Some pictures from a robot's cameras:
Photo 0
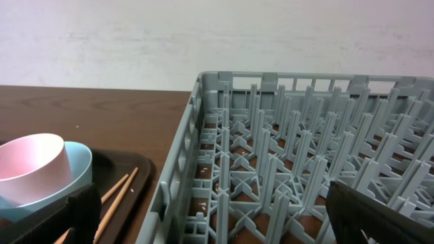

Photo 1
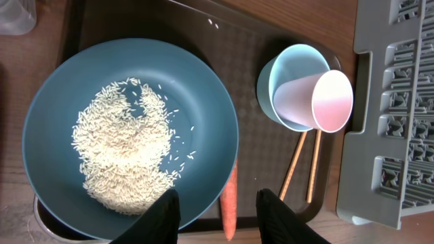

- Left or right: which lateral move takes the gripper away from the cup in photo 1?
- Left
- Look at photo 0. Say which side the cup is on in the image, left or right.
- Left
